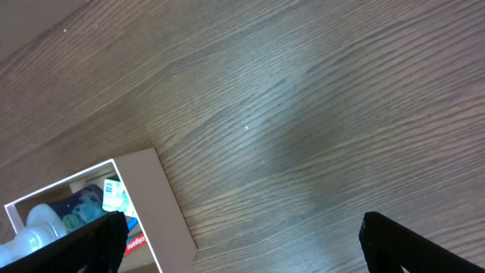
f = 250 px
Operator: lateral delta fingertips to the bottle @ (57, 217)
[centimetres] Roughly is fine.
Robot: Estimate: 25cm left.
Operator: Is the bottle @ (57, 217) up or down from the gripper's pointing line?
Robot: You'd move down.
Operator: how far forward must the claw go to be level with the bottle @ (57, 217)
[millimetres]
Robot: Around 185mm forward.
